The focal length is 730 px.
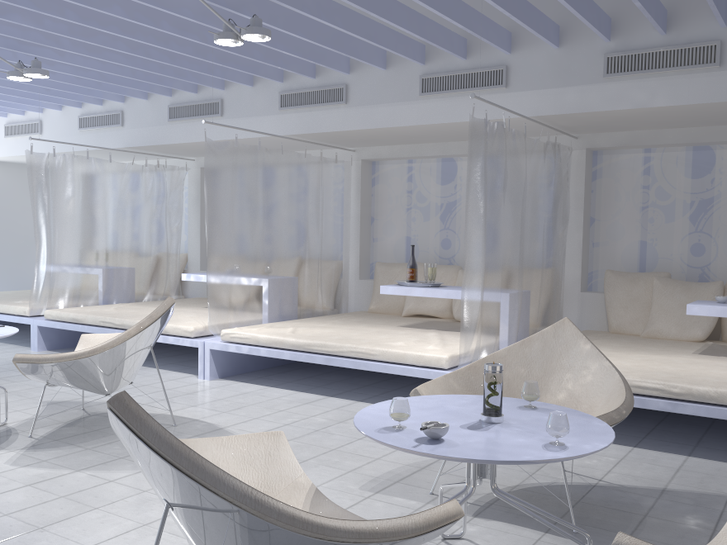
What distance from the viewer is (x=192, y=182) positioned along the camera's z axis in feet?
27.8

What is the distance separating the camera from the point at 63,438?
3.96 meters

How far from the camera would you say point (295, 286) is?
6587mm

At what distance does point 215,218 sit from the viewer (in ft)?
18.6

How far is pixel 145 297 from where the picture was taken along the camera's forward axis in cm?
797

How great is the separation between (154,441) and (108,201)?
6.29 meters

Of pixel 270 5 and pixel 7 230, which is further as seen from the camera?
pixel 7 230

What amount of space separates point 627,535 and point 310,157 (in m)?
5.38

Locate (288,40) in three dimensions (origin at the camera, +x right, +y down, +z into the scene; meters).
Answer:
(-0.55, -1.70, 5.38)

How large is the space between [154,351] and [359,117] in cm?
297

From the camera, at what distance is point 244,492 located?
5.14ft

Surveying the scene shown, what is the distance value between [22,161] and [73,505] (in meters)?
7.47

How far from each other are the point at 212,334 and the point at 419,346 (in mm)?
1959

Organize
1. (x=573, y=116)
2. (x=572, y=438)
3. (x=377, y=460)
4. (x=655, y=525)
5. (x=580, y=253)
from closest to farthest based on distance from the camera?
(x=572, y=438)
(x=655, y=525)
(x=377, y=460)
(x=573, y=116)
(x=580, y=253)

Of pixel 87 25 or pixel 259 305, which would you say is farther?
pixel 259 305

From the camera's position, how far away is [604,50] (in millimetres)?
4926

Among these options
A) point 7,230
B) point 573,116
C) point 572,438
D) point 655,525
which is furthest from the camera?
point 7,230

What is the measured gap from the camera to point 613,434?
2229mm

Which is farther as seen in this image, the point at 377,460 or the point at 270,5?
the point at 270,5

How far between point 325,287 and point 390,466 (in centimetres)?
351

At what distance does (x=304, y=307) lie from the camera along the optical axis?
6712 mm

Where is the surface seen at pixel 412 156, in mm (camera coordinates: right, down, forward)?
(461, -1087, 6888)

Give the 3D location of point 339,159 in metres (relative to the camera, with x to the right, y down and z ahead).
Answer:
(-0.23, -1.13, 7.34)
